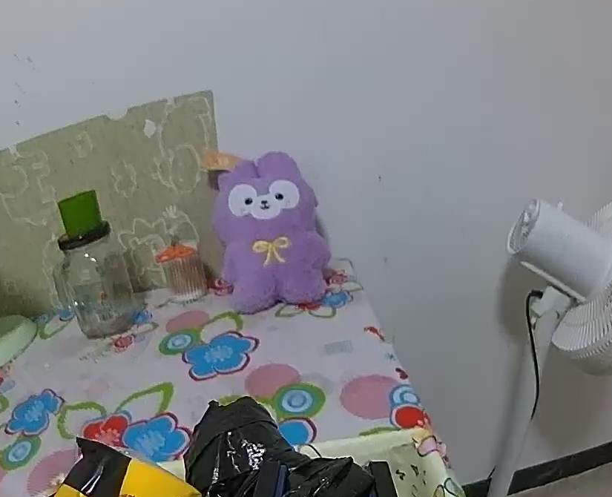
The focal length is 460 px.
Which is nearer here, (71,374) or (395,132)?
(71,374)

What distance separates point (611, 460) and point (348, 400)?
3.759 ft

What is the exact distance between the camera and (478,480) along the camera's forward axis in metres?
0.915

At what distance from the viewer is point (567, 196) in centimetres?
72.2

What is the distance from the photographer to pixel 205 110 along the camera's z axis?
0.627 meters

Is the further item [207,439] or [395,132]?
[395,132]

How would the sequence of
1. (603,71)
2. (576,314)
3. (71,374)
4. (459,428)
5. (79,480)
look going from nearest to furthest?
1. (79,480)
2. (71,374)
3. (576,314)
4. (603,71)
5. (459,428)

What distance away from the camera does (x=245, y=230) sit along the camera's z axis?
56.7 centimetres

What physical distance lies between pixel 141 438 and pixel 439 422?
669mm

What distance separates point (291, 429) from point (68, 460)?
206 mm

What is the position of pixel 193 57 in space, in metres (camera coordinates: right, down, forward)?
(-0.157, -0.279, 0.601)

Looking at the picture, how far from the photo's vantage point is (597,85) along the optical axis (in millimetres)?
658

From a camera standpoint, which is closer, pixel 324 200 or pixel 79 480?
pixel 79 480

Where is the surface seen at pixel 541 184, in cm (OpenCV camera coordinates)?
(39.7, -13.0, 71.1)

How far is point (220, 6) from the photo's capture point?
58.1cm

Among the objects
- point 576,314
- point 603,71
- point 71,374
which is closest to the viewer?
point 71,374

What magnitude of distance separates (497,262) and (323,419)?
20.49 inches

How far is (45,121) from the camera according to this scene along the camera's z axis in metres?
0.594

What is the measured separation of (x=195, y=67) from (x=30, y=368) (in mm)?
462

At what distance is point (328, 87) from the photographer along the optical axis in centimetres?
63.6

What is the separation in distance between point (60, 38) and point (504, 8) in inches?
26.01

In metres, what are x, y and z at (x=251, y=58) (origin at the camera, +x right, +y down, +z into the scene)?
(-0.076, -0.275, 0.611)

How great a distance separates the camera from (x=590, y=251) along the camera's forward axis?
0.551 metres
